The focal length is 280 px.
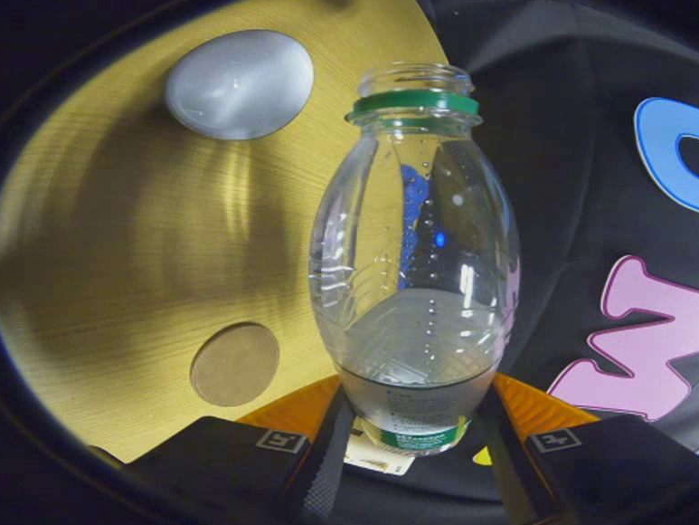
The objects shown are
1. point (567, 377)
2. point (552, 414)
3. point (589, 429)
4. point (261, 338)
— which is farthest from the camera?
point (567, 377)

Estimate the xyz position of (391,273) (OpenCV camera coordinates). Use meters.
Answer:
(0.011, 0.003, 0.072)

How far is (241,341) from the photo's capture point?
0.635ft

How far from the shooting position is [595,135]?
26.6 centimetres

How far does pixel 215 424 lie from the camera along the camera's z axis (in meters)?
0.07

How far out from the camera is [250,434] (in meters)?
0.07

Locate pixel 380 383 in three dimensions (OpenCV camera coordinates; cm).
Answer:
(0.9, 4.6, 8.4)

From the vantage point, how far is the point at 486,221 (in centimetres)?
6.8

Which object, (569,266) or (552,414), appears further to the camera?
(569,266)

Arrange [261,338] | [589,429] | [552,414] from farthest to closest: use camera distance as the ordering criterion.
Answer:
[261,338] > [552,414] > [589,429]

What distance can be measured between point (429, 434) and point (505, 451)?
0.133ft

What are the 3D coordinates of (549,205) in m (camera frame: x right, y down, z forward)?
(0.321, -0.120, 0.355)

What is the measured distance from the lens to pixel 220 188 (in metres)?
0.15

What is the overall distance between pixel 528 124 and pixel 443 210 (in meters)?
0.49

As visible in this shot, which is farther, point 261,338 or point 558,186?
point 558,186

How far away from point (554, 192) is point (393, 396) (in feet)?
1.50

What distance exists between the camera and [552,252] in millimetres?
350

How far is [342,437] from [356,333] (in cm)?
6.3

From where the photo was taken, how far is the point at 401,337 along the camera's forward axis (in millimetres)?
76

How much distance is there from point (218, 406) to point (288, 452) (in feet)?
0.48

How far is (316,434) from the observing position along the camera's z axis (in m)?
0.08

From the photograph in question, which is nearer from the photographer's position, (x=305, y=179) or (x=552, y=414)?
(x=552, y=414)
